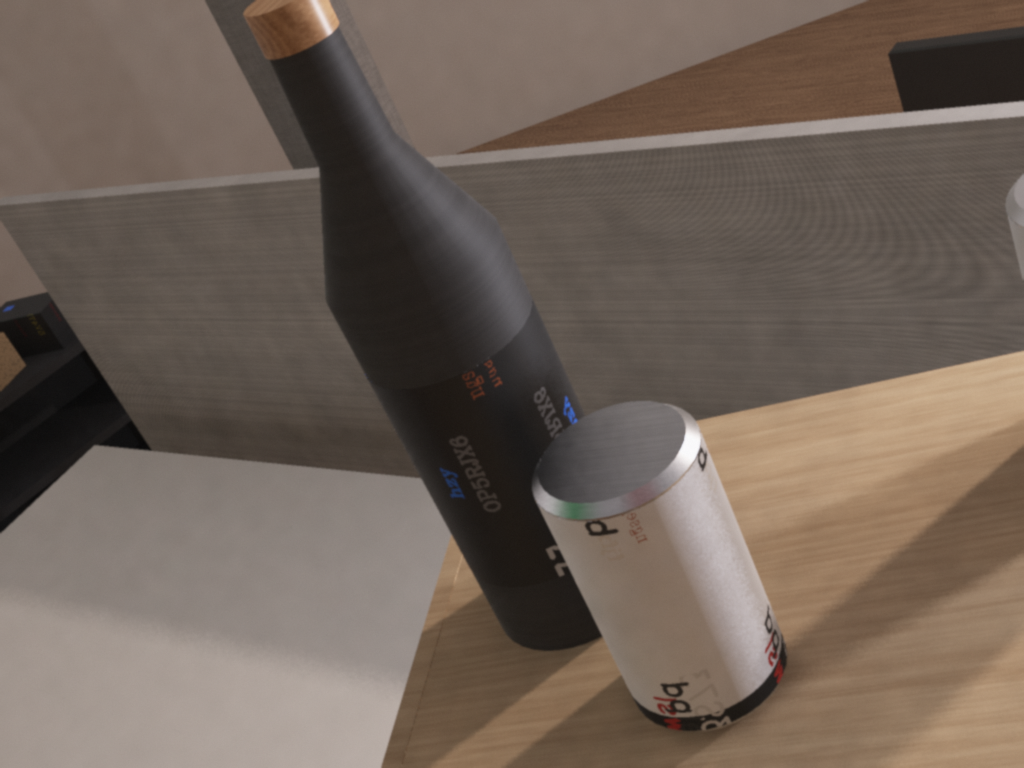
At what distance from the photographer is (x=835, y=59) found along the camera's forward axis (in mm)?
3641

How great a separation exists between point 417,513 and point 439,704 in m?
0.769

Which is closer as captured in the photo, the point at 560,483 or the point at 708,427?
the point at 560,483

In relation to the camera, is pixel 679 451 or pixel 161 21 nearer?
pixel 679 451

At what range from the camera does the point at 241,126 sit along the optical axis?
4.098 meters

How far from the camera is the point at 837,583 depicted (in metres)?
0.599

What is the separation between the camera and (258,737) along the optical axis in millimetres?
1217

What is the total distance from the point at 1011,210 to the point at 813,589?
17.5cm

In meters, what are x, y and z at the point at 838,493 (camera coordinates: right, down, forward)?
(0.148, 0.050, 0.645)

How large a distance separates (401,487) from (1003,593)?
942 millimetres

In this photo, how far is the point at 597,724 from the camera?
58.7 centimetres

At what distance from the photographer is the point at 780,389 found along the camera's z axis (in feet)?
3.922

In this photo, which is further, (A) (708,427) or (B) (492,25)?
(B) (492,25)

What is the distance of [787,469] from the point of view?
67.3 cm

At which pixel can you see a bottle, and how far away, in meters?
(435, 326), 0.543 meters

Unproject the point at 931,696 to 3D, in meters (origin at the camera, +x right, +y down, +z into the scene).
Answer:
(0.157, 0.117, 0.532)

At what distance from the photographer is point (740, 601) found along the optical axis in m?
0.535

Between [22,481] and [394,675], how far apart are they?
1129 millimetres
